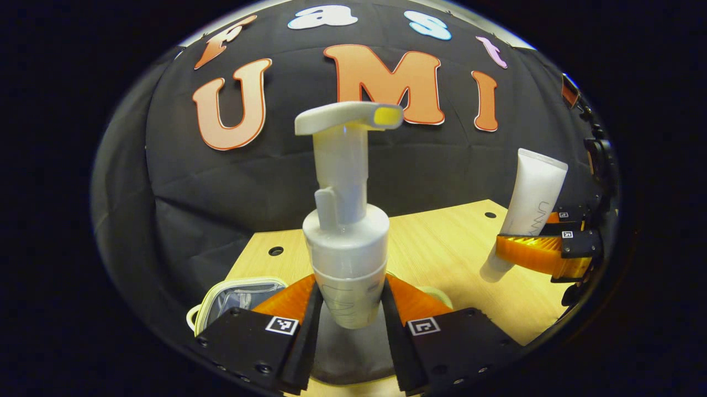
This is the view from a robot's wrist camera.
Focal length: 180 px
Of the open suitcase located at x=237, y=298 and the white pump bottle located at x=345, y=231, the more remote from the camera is the open suitcase.
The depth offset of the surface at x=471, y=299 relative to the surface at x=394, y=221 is -374 millimeters.
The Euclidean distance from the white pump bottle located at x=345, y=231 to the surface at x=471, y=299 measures 416 millimeters.
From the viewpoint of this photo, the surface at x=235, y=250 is 654 millimeters away.
